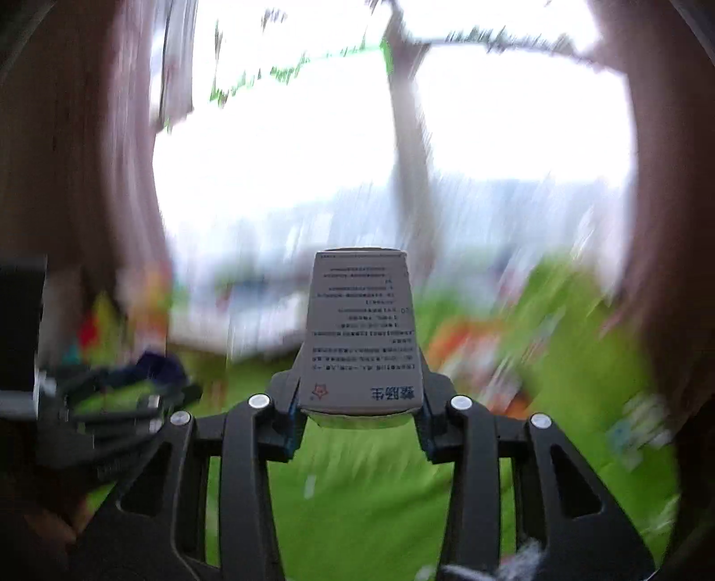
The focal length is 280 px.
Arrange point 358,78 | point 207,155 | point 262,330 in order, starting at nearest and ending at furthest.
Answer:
point 262,330, point 358,78, point 207,155

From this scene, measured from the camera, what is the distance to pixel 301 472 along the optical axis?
0.198 m

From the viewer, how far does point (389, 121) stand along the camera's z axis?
19.71 inches

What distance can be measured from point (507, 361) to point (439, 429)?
0.291 m

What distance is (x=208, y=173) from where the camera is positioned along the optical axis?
0.618 m

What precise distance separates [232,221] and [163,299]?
0.270 meters

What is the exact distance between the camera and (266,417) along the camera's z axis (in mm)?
74

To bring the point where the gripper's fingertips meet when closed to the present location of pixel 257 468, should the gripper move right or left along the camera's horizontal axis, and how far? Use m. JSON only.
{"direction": "left", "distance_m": 0.026}

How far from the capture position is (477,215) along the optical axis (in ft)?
1.746

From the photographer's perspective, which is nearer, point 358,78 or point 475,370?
point 475,370

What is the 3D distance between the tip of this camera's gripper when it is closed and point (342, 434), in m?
0.163

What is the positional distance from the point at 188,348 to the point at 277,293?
26.6 centimetres

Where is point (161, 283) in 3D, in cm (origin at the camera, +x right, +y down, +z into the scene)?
(-49.5, 1.1, 55.0)

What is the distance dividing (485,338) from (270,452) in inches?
14.14

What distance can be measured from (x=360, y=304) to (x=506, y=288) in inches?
17.52

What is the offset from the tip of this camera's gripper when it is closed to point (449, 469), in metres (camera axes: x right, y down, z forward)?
(0.074, 0.125, 0.054)

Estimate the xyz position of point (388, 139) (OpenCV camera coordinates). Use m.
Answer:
(0.058, -0.291, 0.518)

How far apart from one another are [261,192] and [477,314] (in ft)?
1.774

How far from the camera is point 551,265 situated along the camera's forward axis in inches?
13.31

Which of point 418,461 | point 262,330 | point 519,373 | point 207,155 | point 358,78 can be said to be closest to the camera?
point 418,461

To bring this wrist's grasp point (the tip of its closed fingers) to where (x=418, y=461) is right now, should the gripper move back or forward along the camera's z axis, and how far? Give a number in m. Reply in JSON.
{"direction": "forward", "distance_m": 0.070}

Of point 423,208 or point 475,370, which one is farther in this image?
point 423,208

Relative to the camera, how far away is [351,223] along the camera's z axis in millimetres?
611

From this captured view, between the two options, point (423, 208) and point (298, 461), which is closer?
point (298, 461)

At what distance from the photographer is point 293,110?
514 mm

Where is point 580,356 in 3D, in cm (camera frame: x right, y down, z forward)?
(24.6, 8.7, 22.4)

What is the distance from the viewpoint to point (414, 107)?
0.470 metres
